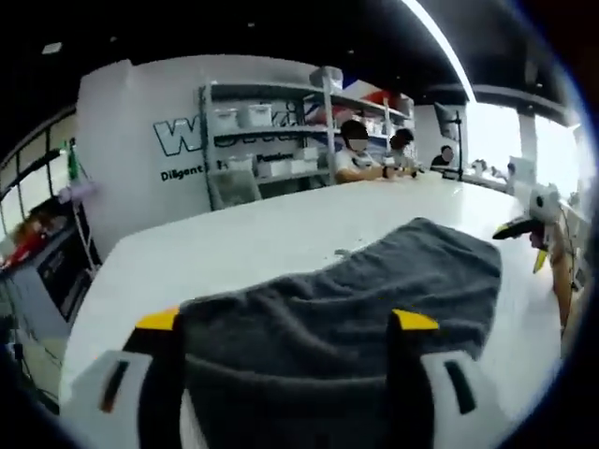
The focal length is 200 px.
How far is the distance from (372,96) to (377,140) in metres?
1.286

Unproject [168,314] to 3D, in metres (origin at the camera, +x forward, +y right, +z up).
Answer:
(0.085, -0.071, -0.051)

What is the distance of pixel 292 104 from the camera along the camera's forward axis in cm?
262.5

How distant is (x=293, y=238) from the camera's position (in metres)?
0.497

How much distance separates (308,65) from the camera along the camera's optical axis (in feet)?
8.366

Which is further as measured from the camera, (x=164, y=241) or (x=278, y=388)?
(x=164, y=241)

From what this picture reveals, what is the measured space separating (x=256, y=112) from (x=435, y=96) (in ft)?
16.872

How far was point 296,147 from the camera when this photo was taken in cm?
285.2

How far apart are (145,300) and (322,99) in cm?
316.3

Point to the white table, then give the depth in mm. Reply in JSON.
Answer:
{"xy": [234, 243], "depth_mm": 493}

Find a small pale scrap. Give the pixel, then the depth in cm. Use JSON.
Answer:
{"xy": [342, 253], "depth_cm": 40.2}

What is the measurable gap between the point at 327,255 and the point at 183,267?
1.066 ft

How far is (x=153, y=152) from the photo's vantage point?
1.765 m

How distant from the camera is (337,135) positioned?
307.4cm

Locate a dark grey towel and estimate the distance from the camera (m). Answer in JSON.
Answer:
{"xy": [374, 290], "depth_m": 0.274}

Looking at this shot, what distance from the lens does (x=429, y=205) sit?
67.8cm

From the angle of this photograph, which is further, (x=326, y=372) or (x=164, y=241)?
(x=164, y=241)

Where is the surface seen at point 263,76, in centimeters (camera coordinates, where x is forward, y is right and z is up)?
(226.4, -45.1, 217.6)

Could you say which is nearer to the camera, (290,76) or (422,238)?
(422,238)

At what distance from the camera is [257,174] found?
248.9 cm
